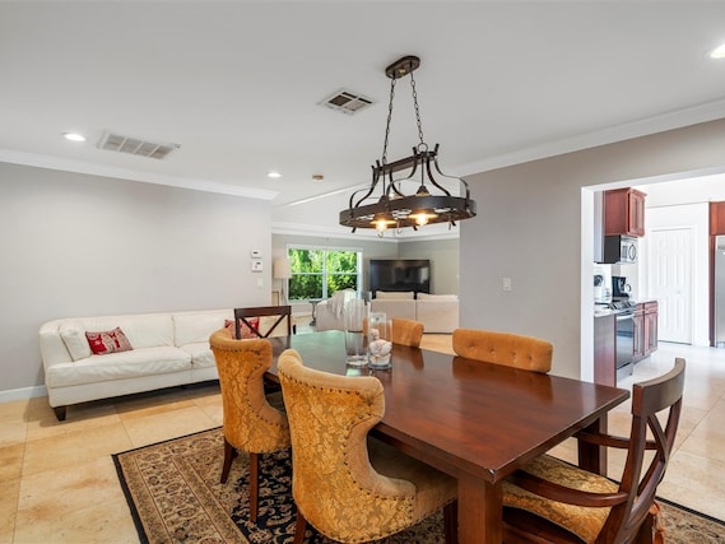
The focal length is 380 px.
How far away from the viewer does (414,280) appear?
422 inches

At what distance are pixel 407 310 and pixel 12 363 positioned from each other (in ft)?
19.6

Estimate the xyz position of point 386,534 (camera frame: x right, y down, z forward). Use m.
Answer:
(0.08, 0.93, 1.36)

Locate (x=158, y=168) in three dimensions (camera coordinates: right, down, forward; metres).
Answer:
(-2.28, -1.15, 4.25)

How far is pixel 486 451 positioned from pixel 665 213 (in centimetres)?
747

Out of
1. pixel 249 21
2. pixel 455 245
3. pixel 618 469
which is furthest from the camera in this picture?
pixel 455 245

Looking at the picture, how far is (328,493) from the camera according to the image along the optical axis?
1.37 m

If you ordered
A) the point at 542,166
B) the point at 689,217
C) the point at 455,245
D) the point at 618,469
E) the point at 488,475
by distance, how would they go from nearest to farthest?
the point at 488,475 → the point at 618,469 → the point at 542,166 → the point at 689,217 → the point at 455,245

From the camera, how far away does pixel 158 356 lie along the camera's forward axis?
373cm

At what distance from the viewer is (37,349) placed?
3828 millimetres

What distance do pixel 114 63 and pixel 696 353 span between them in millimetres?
7760

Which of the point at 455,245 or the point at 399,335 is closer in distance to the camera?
the point at 399,335

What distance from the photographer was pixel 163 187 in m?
4.60

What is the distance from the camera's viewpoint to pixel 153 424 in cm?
324

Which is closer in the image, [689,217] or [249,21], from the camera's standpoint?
[249,21]

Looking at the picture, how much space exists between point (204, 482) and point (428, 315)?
597 centimetres

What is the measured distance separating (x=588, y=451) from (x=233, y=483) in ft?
6.40

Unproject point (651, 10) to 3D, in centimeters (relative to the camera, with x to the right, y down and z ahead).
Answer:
(129, -116, 174)

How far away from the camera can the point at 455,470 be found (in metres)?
1.19

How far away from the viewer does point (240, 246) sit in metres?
5.24

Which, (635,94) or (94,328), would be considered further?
(94,328)

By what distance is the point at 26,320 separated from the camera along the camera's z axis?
378cm

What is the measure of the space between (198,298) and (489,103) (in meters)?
4.00
